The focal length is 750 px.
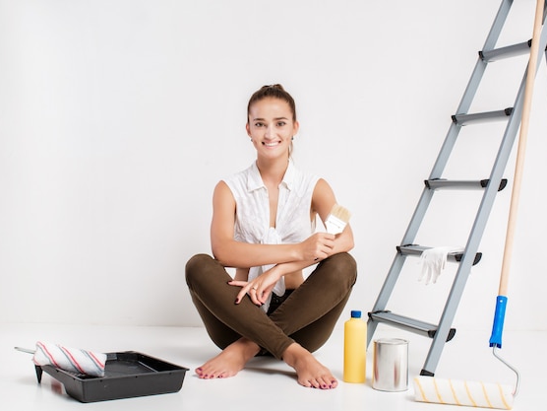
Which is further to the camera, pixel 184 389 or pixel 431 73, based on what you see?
pixel 431 73

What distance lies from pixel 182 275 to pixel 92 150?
756mm

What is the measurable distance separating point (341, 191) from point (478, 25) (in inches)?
42.4

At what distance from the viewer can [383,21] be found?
3.72m

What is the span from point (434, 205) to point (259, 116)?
1.32 m

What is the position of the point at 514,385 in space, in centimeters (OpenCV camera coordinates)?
(80, 60, 247)

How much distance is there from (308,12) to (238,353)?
1871 millimetres

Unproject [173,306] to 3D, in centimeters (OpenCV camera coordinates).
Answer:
(-50, 50, 375)

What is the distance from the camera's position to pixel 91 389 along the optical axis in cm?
214

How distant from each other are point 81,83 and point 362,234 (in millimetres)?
1570

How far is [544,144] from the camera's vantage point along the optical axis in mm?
3751

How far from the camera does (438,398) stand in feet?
7.21

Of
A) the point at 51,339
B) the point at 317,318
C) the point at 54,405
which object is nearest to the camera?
the point at 54,405

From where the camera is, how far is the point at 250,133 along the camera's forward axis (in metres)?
2.86

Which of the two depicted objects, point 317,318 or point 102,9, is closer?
point 317,318

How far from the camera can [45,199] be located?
3.70 meters

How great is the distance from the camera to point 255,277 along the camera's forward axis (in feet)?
9.39

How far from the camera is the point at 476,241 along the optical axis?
2625 millimetres

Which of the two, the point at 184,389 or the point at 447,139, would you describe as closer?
the point at 184,389

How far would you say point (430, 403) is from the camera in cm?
221

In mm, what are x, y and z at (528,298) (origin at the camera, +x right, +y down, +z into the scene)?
(1295, 469, 3785)

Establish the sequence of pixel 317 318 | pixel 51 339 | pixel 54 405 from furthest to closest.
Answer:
pixel 51 339 > pixel 317 318 > pixel 54 405

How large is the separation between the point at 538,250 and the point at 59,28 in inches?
103
